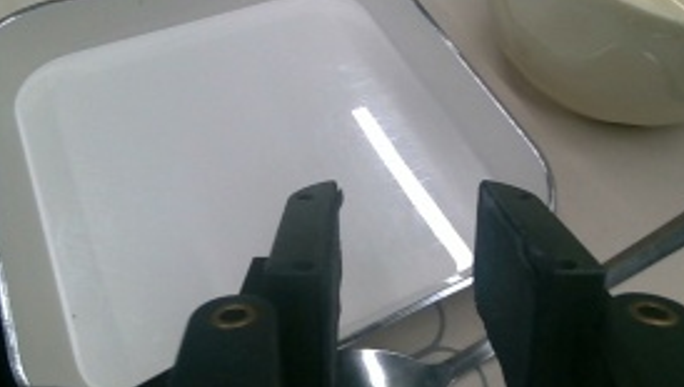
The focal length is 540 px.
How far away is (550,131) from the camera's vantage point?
0.635 ft

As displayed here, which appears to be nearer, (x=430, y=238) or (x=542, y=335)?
(x=542, y=335)

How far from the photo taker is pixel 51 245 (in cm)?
16.3

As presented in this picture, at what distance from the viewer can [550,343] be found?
0.073 meters

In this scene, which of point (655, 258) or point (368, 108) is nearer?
point (655, 258)

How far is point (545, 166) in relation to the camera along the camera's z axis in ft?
0.602

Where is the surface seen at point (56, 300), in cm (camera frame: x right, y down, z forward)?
(-7.9, 3.0, 15.3)

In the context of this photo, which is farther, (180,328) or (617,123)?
(617,123)

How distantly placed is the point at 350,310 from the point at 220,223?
0.049 m

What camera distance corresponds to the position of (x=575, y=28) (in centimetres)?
14.8

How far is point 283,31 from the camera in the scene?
216mm

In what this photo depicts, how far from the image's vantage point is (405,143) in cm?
18.8

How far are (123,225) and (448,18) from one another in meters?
0.149

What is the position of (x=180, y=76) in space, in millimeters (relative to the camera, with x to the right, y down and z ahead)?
(-59, -43, 202)

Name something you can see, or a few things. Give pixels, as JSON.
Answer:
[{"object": "shiny metal spoon", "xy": [408, 385]}]

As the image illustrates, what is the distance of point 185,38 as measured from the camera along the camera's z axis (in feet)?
0.694

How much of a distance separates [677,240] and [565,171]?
41 mm

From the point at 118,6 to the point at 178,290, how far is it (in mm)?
129
